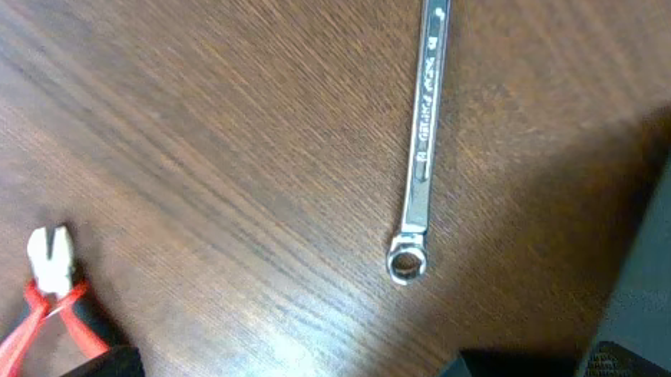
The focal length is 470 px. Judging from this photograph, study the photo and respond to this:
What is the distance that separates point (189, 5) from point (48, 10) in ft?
0.173

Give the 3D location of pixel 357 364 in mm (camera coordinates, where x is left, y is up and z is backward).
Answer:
(-12, -92, -240)

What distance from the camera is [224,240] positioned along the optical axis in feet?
0.710

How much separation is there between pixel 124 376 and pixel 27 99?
15.2cm

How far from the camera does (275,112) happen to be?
199 mm

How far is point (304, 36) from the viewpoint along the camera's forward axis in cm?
19.0

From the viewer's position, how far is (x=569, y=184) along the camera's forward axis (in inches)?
8.32

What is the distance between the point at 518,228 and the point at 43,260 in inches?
8.42

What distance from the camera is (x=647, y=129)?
0.204 m

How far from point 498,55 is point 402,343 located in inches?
5.79

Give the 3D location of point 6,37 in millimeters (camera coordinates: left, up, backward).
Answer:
(125, 57, -188)

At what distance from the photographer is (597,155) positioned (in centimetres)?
20.7

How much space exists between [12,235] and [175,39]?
0.115 metres

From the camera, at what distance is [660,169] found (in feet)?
0.690

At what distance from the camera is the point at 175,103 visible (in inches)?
7.76

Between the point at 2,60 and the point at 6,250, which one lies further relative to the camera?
the point at 6,250

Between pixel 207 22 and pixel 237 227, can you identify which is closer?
pixel 207 22

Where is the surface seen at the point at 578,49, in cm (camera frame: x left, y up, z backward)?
(-10.4, 5.9, -19.3)

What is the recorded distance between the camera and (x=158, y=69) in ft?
0.632

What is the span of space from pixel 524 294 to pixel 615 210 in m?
0.061
